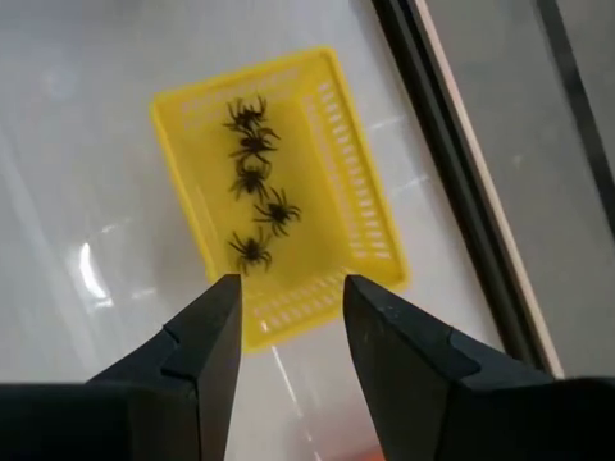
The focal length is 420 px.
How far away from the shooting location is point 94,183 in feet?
0.85

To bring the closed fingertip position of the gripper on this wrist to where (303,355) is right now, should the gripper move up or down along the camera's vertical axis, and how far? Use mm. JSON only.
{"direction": "down", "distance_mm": 71}

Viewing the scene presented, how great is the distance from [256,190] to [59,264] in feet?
0.45

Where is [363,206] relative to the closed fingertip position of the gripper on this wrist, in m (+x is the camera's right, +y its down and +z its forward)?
(0.036, -0.033, 0.163)

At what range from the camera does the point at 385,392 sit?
3.37 inches

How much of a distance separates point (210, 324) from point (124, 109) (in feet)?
0.77

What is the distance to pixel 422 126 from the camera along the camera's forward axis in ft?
1.07

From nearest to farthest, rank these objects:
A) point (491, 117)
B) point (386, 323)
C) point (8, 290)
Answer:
point (386, 323) → point (8, 290) → point (491, 117)

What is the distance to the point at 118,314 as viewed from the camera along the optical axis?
263mm

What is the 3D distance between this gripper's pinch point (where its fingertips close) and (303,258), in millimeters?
184

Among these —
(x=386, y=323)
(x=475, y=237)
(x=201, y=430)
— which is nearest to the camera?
(x=201, y=430)

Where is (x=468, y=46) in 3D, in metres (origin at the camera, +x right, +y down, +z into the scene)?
(0.472, -0.544, 1.277)

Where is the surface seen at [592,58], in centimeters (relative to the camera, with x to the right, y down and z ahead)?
(87.1, -53.0, 136.5)

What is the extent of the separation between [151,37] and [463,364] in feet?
0.93

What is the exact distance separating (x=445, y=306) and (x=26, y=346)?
29.6cm

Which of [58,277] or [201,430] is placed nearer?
[201,430]

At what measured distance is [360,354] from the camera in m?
0.10

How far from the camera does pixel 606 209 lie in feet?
4.62

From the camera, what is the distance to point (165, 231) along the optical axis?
10.69 inches

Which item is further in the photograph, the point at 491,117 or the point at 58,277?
the point at 491,117

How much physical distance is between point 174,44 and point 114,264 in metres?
0.15

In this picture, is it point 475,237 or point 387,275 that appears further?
point 475,237

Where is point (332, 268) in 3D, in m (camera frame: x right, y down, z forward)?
(0.017, 0.027, 0.299)

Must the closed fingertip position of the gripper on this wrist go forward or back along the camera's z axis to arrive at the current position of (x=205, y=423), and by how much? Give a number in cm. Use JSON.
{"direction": "back", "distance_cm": 4.8}

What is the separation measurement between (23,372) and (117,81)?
197mm

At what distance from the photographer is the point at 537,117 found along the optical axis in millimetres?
1324

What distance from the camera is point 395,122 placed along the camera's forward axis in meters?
0.32
